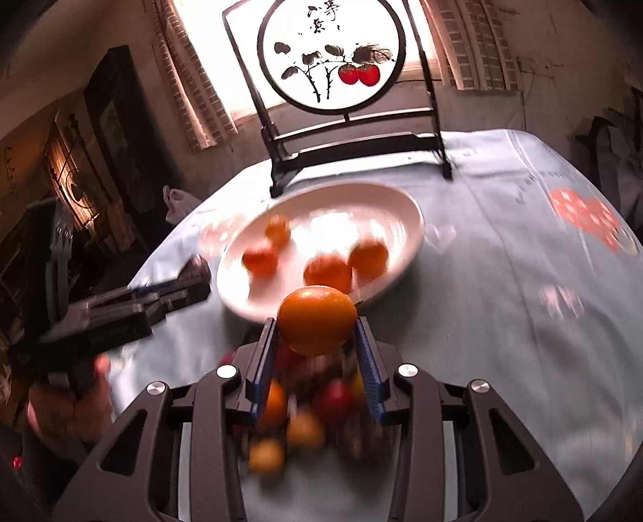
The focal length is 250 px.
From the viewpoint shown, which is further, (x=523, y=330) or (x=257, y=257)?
(x=257, y=257)

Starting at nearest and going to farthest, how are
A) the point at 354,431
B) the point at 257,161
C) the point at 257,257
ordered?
1. the point at 354,431
2. the point at 257,257
3. the point at 257,161

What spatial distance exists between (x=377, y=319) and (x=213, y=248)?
0.309m

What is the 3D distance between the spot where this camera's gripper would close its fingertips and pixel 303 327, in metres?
0.024

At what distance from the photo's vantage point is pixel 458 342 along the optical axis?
0.168 metres

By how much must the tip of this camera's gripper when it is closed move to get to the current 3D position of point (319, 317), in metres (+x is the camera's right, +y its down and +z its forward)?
(-0.001, -0.012, -0.022)

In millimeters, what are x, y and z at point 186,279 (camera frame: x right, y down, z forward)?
(-105, 14, 176)

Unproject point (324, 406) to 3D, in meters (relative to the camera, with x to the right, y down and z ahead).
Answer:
(0.004, 0.098, 0.148)

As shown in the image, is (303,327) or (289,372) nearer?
(303,327)

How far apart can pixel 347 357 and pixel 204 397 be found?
13.9 centimetres

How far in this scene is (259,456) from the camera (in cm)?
12.9

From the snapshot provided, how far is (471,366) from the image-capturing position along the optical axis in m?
0.149

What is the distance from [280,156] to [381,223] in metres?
0.322

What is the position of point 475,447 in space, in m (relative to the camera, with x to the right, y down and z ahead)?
(0.044, 0.052, 0.043)

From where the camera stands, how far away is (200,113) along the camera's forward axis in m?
0.969

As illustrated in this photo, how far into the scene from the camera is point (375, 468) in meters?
0.111

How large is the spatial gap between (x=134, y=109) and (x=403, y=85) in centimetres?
154.6

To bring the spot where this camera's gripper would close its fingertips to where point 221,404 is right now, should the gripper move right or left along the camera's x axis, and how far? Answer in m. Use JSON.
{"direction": "left", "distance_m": 0.030}

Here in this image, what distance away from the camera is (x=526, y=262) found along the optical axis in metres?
0.184

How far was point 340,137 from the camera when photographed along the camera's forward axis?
3.376 feet

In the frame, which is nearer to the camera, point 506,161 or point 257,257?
point 257,257

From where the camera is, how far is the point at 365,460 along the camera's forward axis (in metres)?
0.114

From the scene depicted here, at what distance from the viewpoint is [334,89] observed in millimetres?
385

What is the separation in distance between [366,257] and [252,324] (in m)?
0.137

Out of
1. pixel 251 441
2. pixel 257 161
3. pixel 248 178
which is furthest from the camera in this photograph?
pixel 257 161

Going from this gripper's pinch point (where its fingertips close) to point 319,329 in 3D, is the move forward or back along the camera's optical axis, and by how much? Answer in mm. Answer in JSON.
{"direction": "back", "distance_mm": 22}

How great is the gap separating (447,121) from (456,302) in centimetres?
98.5
